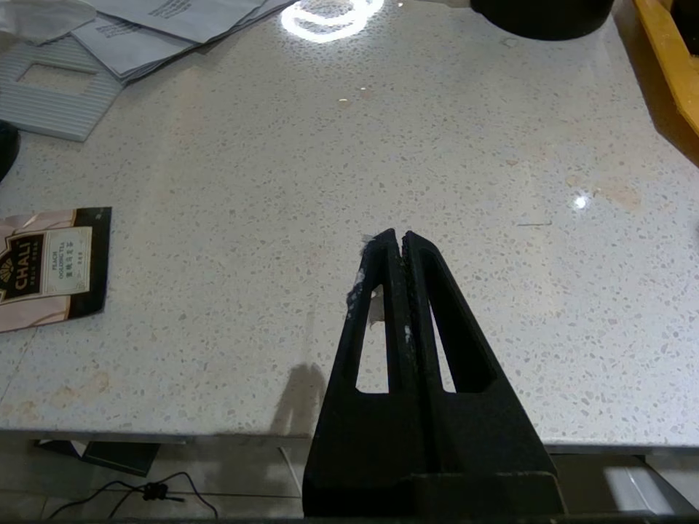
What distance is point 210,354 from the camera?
297 mm

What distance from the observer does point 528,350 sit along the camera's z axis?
29.4cm

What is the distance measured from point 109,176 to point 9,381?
0.537 ft

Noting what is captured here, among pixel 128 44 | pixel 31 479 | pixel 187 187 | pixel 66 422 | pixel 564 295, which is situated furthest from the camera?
pixel 31 479

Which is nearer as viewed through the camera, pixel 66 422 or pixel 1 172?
pixel 66 422

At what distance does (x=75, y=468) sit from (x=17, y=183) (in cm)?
80.8

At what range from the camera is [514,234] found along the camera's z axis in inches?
13.10

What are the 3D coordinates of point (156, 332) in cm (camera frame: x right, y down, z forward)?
(-12.6, 4.6, 30.5)

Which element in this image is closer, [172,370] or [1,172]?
[172,370]

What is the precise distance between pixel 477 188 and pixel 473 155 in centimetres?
3.3

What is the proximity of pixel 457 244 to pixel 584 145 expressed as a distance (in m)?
0.14

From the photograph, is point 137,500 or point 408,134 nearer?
point 408,134

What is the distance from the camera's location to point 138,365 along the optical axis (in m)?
0.29

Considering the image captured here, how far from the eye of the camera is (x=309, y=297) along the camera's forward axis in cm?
31.3

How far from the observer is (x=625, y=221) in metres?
0.34

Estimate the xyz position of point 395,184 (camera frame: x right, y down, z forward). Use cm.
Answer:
(3.5, -6.0, 35.7)

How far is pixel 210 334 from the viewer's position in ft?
0.99

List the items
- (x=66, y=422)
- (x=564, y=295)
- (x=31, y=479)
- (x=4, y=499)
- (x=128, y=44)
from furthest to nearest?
(x=4, y=499) > (x=31, y=479) > (x=128, y=44) > (x=564, y=295) > (x=66, y=422)

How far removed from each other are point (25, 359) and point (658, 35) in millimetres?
548

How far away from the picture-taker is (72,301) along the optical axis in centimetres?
31.7

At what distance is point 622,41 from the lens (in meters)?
0.43

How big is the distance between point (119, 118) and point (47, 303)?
0.566 feet

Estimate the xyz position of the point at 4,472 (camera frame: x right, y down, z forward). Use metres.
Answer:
(-0.593, 0.362, 0.798)
